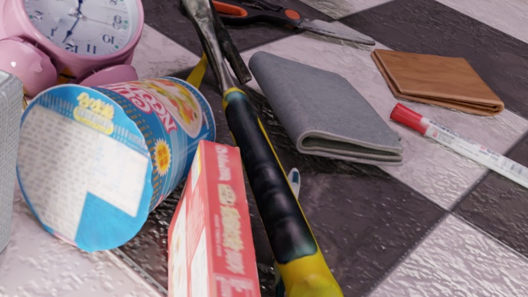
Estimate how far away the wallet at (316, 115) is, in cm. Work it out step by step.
Opposite edges: (251, 57), (401, 163)
Actual size: about 15.6 cm
Size in the image = sqrt((401 - 251)^2 + (163 - 57)^2) = 184 px
Focal length: about 700 px
Depth = focal length * actual size / size in the image = 700 * 15.6 / 184 = 59.3 cm
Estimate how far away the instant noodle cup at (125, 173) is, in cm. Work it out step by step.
Opposite edges: (18, 139), (214, 139)
Actual size: about 12.4 cm
Size in the image = 214 - 18 = 196 px
Depth = focal length * actual size / size in the image = 700 * 12.4 / 196 = 44.3 cm
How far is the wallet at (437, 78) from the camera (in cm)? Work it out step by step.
Opposite edges: (378, 70), (496, 95)
Actual size: about 12.8 cm
Size in the image = sqrt((496 - 378)^2 + (95 - 70)^2) = 121 px
Depth = focal length * actual size / size in the image = 700 * 12.8 / 121 = 74.0 cm
